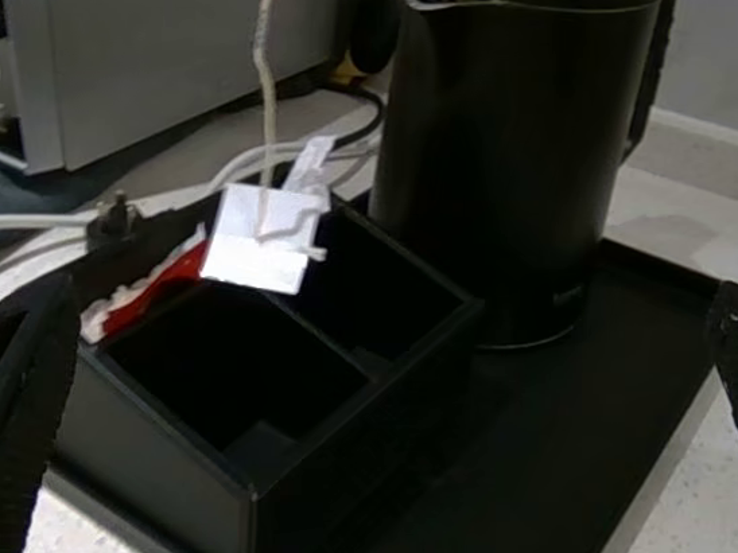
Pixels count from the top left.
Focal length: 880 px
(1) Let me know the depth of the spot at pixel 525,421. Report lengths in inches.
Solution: around 16 in
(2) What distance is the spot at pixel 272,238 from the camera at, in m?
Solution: around 0.37 m
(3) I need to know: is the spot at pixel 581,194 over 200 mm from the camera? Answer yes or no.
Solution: yes
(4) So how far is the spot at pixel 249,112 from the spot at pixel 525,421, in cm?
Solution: around 39 cm
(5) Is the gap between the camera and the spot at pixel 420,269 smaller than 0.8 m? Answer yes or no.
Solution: yes
